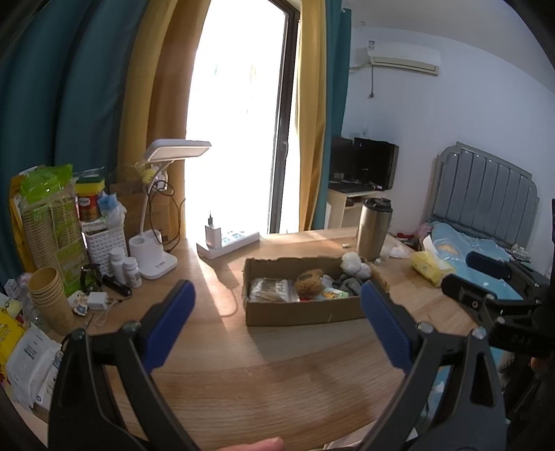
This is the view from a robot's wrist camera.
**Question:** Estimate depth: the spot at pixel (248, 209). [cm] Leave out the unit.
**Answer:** 152.8

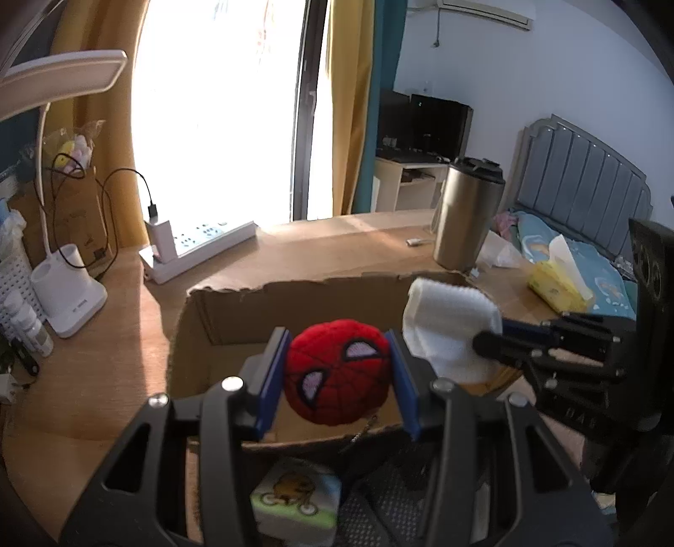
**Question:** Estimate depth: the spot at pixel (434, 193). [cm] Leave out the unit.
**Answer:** 163.0

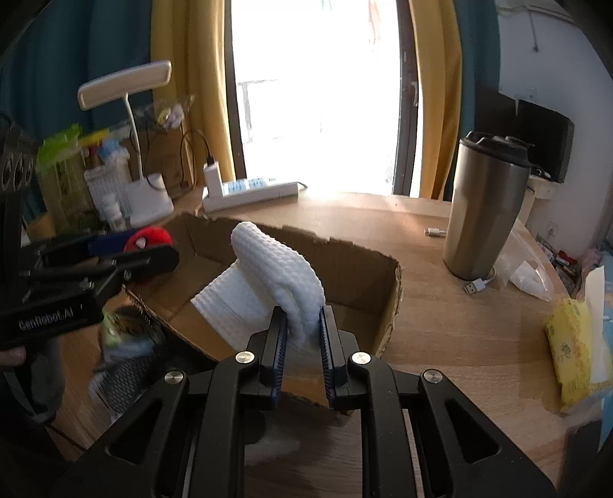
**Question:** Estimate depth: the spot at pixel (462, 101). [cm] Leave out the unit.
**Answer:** 61.8

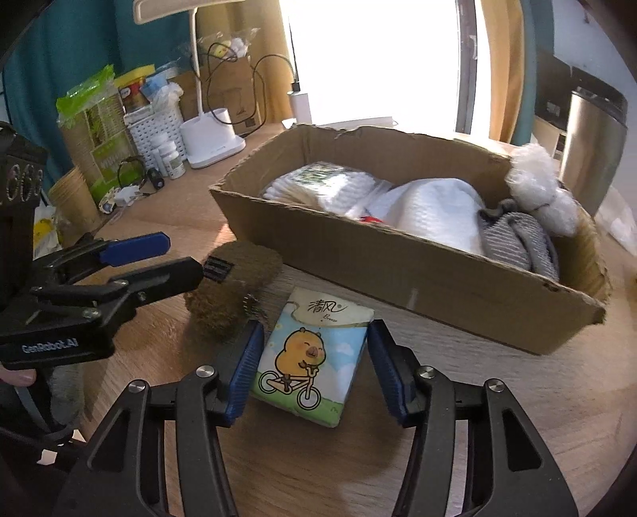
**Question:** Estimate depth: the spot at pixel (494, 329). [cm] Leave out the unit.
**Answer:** 10.9

